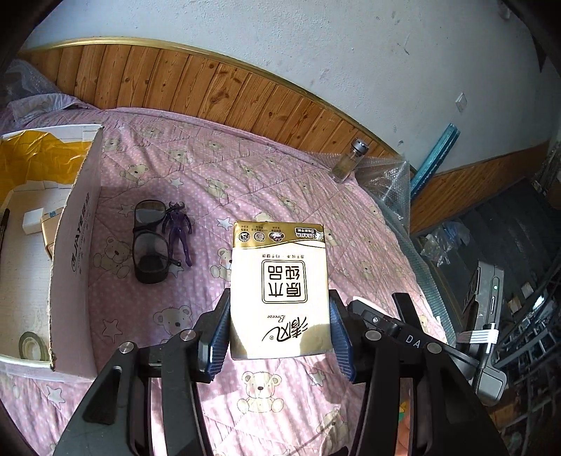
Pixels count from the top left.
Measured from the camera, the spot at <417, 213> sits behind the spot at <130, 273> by 1.075 m.
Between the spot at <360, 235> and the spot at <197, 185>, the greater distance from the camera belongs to the spot at <360, 235>.
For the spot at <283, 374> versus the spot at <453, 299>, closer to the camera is the spot at <283, 374>.
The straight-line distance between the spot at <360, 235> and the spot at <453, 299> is 1.449 m.
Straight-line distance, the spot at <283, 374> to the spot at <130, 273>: 0.239 m.
